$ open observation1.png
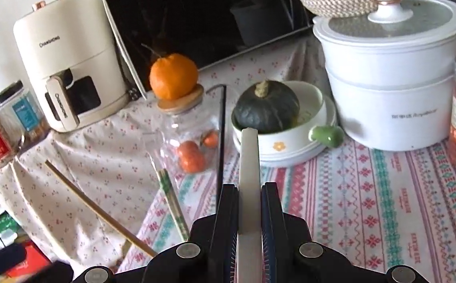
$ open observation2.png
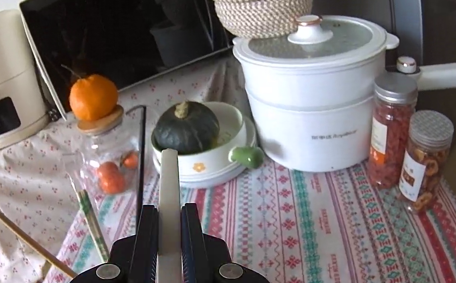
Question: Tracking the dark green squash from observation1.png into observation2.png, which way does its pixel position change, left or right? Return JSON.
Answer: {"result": "left"}

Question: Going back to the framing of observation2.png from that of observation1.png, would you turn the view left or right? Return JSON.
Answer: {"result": "right"}

